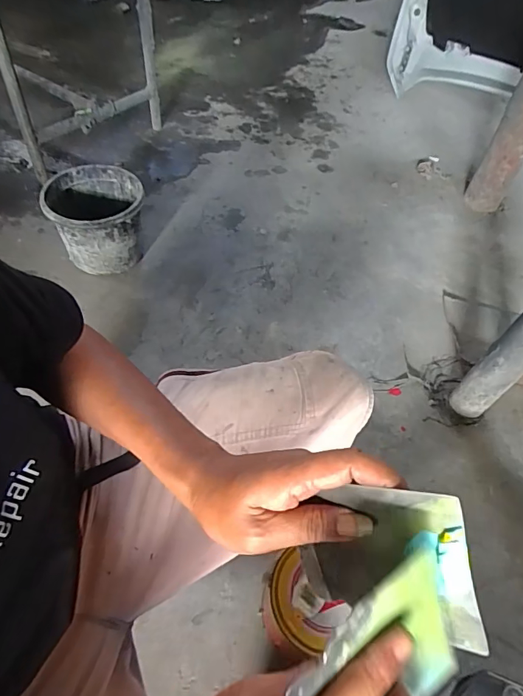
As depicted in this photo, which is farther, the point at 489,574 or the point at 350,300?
the point at 350,300

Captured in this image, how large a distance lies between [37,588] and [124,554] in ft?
0.377

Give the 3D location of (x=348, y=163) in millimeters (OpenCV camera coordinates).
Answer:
(301, -643, 1550)

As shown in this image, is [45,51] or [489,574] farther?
[45,51]

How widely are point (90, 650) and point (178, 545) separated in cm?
12.1

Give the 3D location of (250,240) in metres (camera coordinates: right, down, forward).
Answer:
(-0.031, -0.312, 1.291)

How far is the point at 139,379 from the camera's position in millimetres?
427

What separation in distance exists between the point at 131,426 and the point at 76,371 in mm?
84

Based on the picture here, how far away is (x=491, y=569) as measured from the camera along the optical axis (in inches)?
32.15

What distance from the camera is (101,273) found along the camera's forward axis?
3.709ft

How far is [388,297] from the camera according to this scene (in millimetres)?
1191

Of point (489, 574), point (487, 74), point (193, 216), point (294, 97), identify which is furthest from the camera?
point (294, 97)

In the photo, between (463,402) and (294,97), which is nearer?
(463,402)

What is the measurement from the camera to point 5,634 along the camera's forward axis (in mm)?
346

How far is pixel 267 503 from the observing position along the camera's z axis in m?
0.287

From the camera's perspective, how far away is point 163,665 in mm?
680

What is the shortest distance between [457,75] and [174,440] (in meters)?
1.879

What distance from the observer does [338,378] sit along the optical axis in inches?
24.51

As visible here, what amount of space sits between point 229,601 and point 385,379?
0.568 meters

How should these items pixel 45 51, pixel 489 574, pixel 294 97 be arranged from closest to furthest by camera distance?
pixel 489 574, pixel 294 97, pixel 45 51

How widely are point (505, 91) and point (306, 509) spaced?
1891 millimetres

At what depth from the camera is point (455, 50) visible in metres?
1.603

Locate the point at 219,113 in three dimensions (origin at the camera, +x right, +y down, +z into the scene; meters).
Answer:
(-0.161, -0.891, 1.697)
